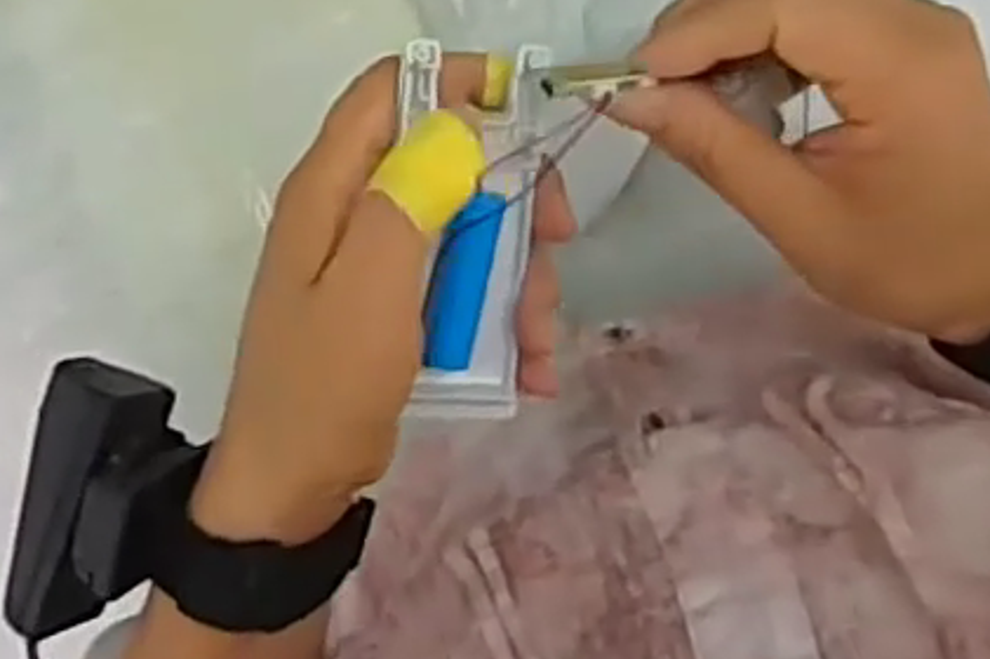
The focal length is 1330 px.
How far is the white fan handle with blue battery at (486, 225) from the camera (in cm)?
35.8
